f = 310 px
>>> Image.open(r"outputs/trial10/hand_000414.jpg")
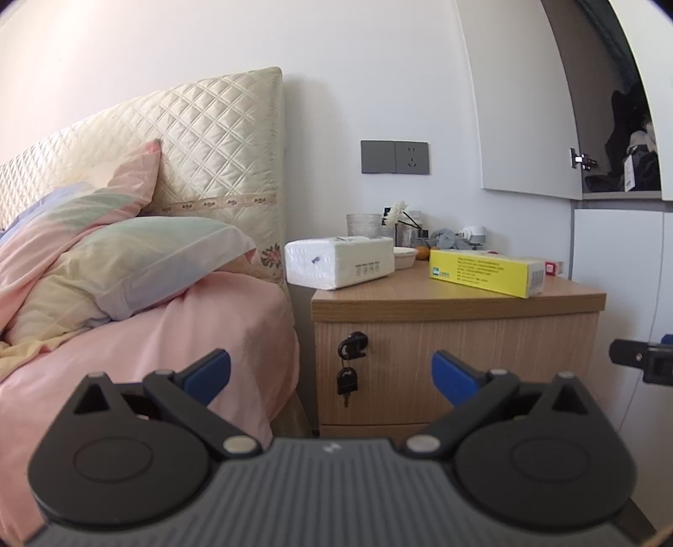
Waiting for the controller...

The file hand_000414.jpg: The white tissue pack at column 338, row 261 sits 35.9 cm from the camera.
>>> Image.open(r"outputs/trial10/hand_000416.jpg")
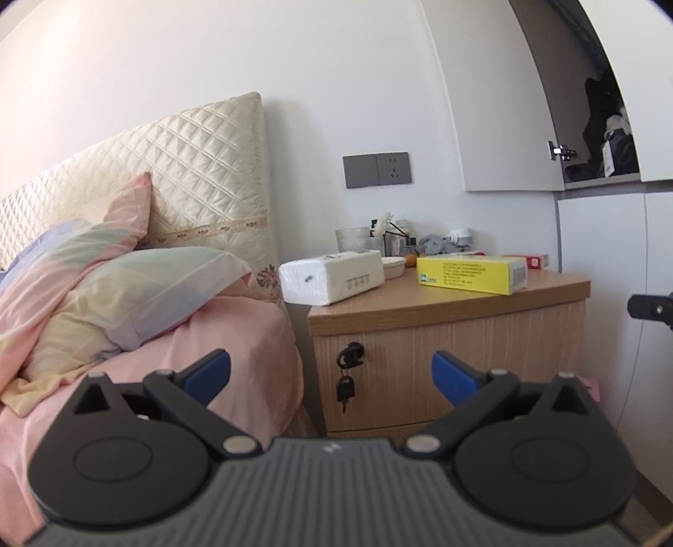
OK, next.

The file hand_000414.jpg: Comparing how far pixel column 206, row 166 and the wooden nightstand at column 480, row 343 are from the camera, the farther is pixel column 206, row 166.
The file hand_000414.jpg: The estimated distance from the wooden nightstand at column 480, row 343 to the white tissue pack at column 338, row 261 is 19.4 cm.
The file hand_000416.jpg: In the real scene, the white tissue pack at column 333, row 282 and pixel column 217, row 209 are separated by 38.8 cm, point to point.
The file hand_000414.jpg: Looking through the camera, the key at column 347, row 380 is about 33.0 cm away.
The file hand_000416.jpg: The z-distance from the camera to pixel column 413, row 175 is 75.4 cm.
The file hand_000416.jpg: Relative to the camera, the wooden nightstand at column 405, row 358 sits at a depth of 36.2 cm.
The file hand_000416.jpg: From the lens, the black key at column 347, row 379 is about 34.7 cm away.
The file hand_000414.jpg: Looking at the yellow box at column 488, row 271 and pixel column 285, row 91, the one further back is pixel column 285, row 91.
